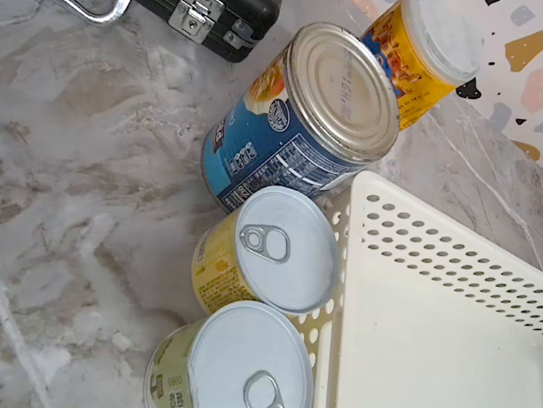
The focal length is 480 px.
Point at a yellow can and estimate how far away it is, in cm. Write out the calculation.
Position in the image: (422, 40)
Edge pixels: (389, 9), (450, 92)
Size in pixels = √((450 - 389)² + (92 - 9)²) = 103 px
Physical size ≈ 6.3 cm
Distance = focal length · physical size / size in pixels = 480 · 6.3 / 103 = 29.4 cm
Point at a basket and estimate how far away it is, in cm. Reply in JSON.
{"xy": [455, 345], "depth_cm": 43.1}
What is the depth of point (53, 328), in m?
0.256
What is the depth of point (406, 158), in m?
0.480
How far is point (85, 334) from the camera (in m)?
0.265
